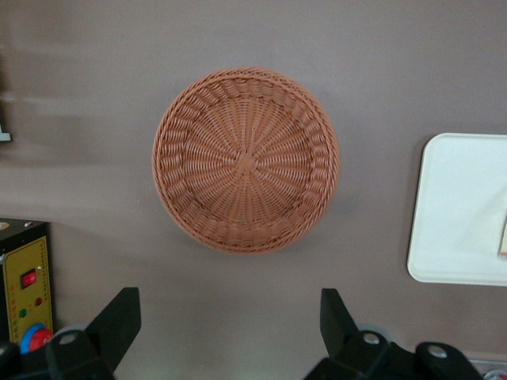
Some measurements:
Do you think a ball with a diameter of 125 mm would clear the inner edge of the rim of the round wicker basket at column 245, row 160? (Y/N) Y
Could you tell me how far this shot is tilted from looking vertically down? 11 deg
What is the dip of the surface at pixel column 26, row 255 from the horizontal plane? 89 deg
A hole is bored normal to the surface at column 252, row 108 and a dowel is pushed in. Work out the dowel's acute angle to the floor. 87 deg
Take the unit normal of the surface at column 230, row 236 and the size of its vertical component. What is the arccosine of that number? 51 deg
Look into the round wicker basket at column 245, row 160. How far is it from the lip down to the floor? 49 mm
